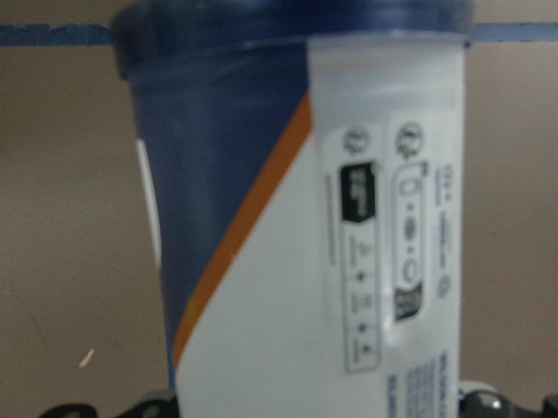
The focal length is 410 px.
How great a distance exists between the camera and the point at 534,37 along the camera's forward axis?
20.3cm

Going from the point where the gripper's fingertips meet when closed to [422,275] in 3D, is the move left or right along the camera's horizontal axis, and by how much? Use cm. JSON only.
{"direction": "right", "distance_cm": 2.9}

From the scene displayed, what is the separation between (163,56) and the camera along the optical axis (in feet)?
0.283

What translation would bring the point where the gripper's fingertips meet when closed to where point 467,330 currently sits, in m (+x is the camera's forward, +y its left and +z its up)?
(0.038, -0.080, -0.001)

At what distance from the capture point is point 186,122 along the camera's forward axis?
0.094 metres

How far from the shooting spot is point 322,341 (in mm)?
95

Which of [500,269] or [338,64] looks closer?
[338,64]

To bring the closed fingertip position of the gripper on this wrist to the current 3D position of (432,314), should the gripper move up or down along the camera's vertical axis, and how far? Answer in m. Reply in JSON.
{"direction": "up", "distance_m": 0.026}

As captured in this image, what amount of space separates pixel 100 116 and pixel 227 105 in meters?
0.109

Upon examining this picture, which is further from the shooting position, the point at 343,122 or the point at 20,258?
the point at 20,258

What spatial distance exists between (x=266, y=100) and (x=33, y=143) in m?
0.131

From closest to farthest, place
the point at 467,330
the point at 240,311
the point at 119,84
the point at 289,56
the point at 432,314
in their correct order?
1. the point at 289,56
2. the point at 240,311
3. the point at 432,314
4. the point at 119,84
5. the point at 467,330

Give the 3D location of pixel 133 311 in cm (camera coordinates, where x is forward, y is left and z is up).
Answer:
(17.7, 6.4, -4.4)

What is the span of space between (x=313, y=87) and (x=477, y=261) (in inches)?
6.08

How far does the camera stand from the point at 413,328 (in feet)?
0.371

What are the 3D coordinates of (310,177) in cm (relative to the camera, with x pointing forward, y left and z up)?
(9.1, -0.7, 0.8)

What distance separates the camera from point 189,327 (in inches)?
3.99

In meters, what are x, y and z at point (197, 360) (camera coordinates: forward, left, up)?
(0.101, 0.021, -0.037)

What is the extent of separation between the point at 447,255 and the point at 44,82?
0.174m

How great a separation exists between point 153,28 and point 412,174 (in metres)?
0.075

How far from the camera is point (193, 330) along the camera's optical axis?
3.95 inches

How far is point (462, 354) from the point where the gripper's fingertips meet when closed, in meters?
0.087

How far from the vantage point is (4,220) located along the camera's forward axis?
170mm

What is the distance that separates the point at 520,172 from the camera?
0.663 feet

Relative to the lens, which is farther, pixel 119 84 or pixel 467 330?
pixel 467 330

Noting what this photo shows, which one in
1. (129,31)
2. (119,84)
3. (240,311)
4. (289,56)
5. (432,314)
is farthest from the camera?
(119,84)

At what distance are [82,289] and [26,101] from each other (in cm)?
8.3
